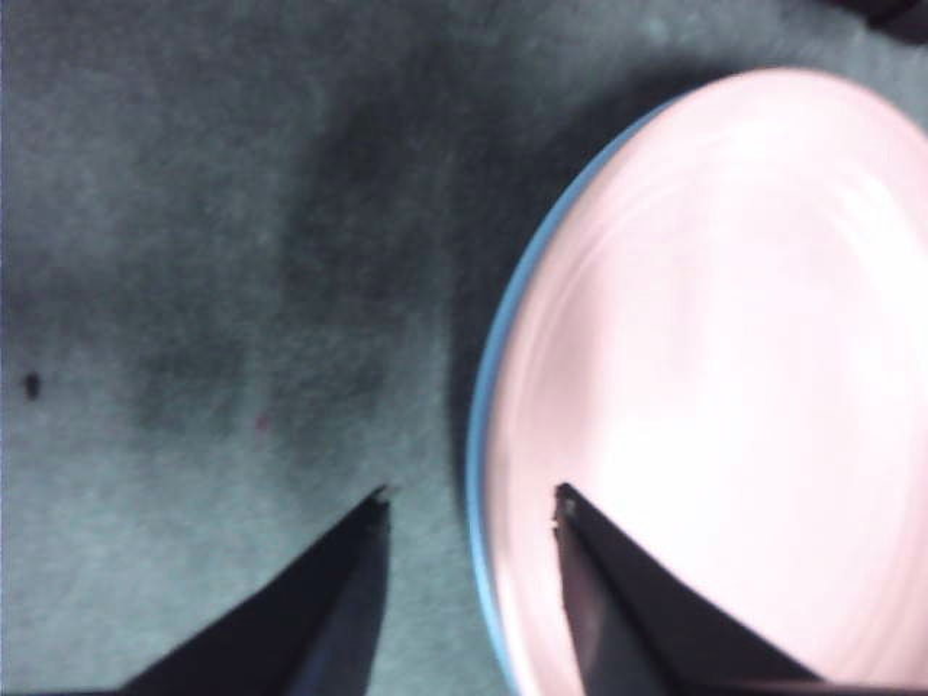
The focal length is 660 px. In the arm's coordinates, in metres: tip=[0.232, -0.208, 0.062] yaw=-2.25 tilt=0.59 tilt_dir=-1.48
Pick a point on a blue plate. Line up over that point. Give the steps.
Blue plate: pixel (482, 393)
Spot straight below the gripper: (408, 477)
Offset right in the image ≈ 0.008 m
Offset up in the image ≈ 0.020 m
Image right, in the arm's axes = (cos(yaw), sin(yaw)) = (cos(-2.25), sin(-2.25)) = (-0.628, -0.778)
Image up, in the arm's axes = (-sin(yaw), cos(yaw)) = (0.778, -0.628)
Move = offset right * image right + offset up * image up = 0.008 * (-0.628, -0.778) + 0.020 * (0.778, -0.628) = (0.011, -0.019) m
Goal = tip + move = (0.232, -0.208) + (0.011, -0.019) = (0.243, -0.227) m
Length of the move = sqrt(0.011^2 + (-0.019)^2) = 0.022 m
Lined up already (within 0.02 m)? 0.022 >= 0.02, so no
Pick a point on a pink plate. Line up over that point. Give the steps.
Pink plate: pixel (725, 364)
Spot straight below the gripper: (408, 477)
Offset right in the image ≈ 0.090 m
Offset up in the image ≈ 0.027 m
Image right, in the arm's axes = (cos(yaw), sin(yaw)) = (cos(-2.25), sin(-2.25)) = (-0.628, -0.778)
Image up, in the arm's axes = (-sin(yaw), cos(yaw)) = (0.778, -0.628)
Move = offset right * image right + offset up * image up = 0.090 * (-0.628, -0.778) + 0.027 * (0.778, -0.628) = (-0.036, -0.087) m
Goal = tip + move = (0.232, -0.208) + (-0.036, -0.087) = (0.196, -0.295) m
Length of the move = sqrt((-0.036)^2 + (-0.087)^2) = 0.094 m
Lined up already (within 0.02 m)? 0.094 >= 0.02, so no
